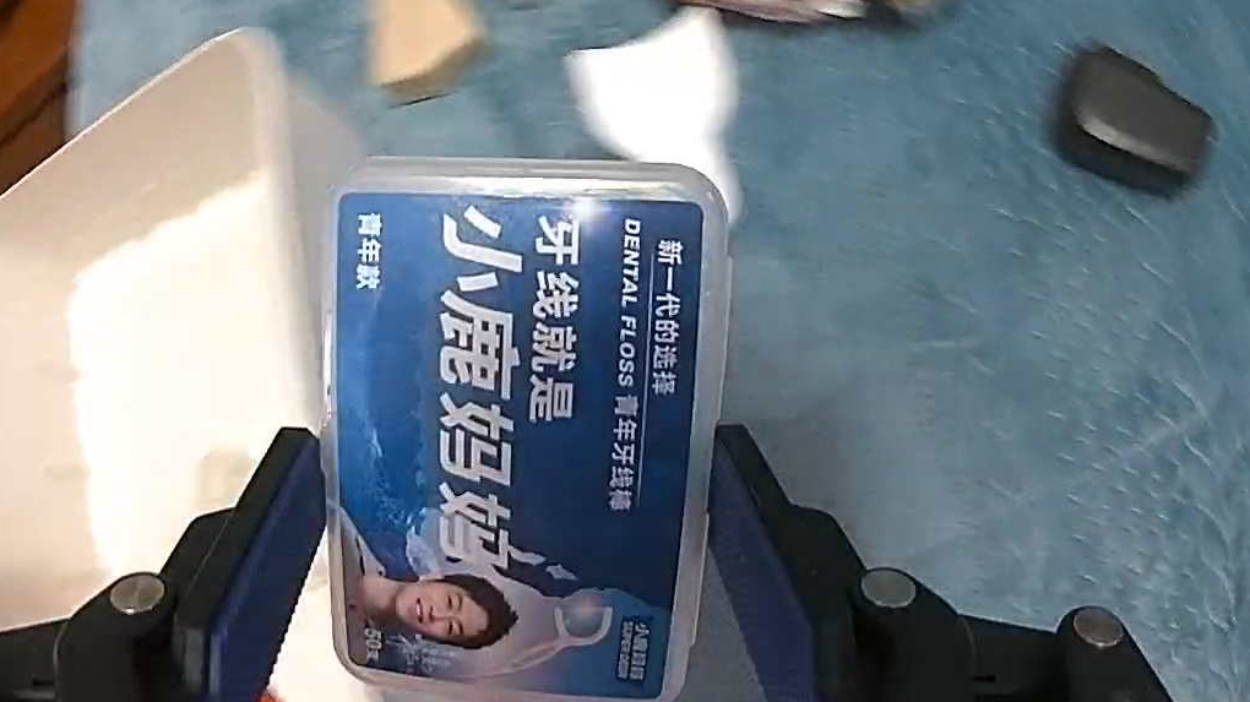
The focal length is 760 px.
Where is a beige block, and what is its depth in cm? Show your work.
Pixel: (425, 34)
Edges: (368, 46), (474, 11)
Size in the image = √((474 - 368)² + (46 - 11)²) = 112 px
Actual size ≈ 4.8 cm
Depth = focal length × actual size / size in the image = 760 × 4.8 / 112 = 32.6 cm
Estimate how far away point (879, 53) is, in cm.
25.0
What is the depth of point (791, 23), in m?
0.27
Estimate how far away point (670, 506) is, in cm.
10.0
